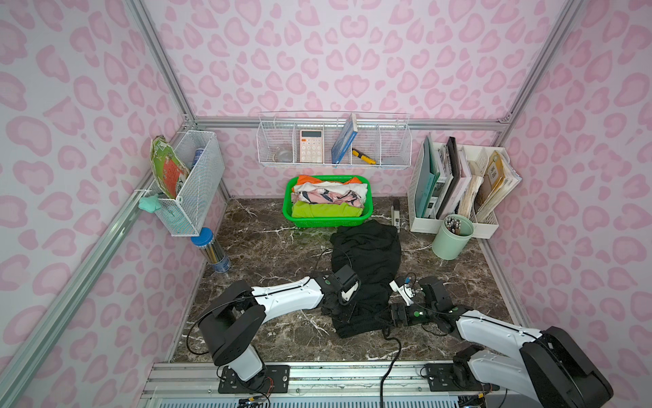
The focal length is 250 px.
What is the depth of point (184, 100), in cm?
88.6
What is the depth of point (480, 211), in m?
1.053
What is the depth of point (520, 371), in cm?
50.5
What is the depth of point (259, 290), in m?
0.500
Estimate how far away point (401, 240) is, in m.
1.067
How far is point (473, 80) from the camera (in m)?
0.871
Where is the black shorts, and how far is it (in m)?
(377, 244), 1.039 m
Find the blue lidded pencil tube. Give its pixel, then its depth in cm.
(213, 251), 88.5 cm
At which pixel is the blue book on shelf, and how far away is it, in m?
(348, 136), 0.880 m
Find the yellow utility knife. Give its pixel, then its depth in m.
(365, 158), 0.998 m
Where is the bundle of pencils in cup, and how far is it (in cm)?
(453, 225), 90.6 cm
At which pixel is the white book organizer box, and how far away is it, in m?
(453, 188), 0.904 m
